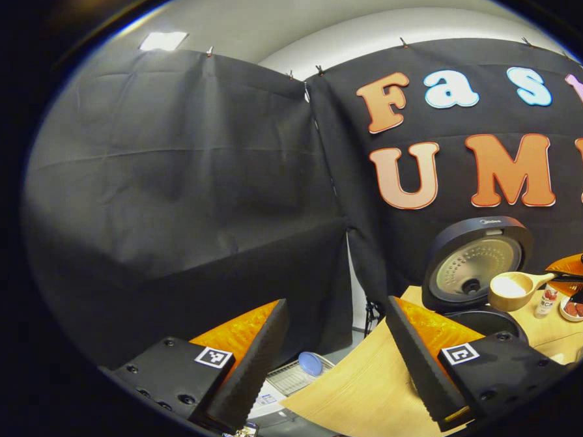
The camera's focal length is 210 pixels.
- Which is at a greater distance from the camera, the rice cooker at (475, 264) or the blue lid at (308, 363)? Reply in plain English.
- The blue lid lies farther out.
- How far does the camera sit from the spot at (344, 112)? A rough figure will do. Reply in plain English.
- Depth: 97 centimeters.
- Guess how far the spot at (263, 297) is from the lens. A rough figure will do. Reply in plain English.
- Estimated at 73 centimeters.
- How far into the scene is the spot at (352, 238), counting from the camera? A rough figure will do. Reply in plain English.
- Somewhere near 112 centimeters.
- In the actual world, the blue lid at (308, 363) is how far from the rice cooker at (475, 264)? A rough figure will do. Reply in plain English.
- Just about 120 centimeters.
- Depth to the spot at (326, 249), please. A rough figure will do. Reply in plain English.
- Approximately 100 centimeters.
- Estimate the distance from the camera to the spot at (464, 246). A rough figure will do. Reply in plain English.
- Somewhere near 25 centimeters.
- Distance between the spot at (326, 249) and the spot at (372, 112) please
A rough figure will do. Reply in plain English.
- About 81 centimeters apart.
